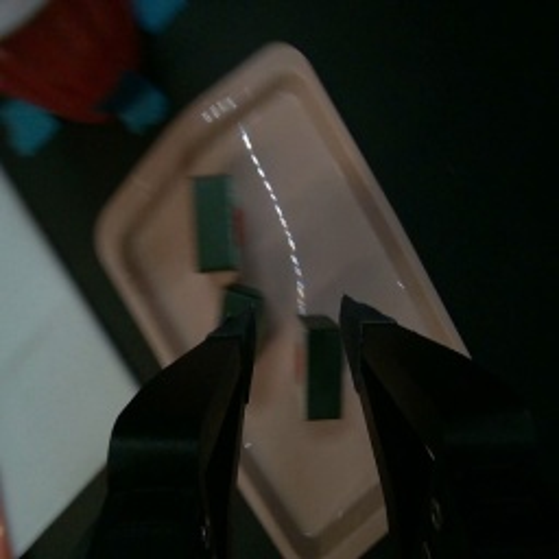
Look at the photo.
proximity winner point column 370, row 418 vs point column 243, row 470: point column 370, row 418
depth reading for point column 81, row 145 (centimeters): 20.0
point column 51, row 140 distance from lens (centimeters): 19.9
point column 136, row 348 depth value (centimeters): 20.4
